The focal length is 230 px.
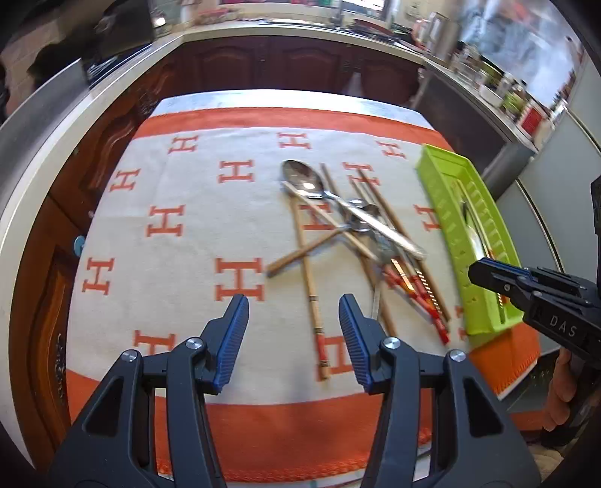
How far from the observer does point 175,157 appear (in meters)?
0.296

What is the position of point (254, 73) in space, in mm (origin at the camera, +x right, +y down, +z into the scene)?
(-168, -678, 780)

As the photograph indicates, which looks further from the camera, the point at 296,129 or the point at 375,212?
the point at 296,129

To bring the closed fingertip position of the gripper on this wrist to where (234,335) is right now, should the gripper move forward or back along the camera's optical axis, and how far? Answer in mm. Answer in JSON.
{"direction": "back", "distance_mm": 40}

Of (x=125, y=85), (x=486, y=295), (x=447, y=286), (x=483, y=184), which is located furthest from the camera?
(x=125, y=85)

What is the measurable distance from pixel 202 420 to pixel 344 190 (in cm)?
28.6

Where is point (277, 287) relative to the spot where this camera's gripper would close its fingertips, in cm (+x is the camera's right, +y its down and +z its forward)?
(-1.6, 1.4, 8.5)

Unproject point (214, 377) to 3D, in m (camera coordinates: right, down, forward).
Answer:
(-0.028, 0.049, 0.066)

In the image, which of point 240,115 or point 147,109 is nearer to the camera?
point 240,115

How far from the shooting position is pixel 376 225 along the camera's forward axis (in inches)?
10.13

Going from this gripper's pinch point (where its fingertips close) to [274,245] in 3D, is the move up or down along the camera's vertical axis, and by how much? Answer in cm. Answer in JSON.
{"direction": "up", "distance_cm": 2.6}

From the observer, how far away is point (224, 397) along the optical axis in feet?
0.508

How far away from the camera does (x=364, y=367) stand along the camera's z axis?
0.071m

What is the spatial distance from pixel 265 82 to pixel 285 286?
94.1cm

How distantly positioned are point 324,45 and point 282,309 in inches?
39.08

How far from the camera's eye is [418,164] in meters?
0.336

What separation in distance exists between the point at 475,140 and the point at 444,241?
67.7 centimetres

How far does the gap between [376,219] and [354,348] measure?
204 mm

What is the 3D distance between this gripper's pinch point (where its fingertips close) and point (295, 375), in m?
0.095

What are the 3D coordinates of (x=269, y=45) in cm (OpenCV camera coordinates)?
(-10.0, -75.5, 68.0)

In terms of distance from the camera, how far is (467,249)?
0.727 ft

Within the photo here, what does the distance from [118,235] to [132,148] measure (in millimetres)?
183

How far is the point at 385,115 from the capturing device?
0.449 metres

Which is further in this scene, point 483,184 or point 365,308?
point 483,184

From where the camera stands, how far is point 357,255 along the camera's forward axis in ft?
0.800

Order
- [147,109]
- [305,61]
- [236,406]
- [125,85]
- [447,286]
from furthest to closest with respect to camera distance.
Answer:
[305,61], [147,109], [125,85], [447,286], [236,406]

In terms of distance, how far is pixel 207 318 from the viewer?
0.626 ft
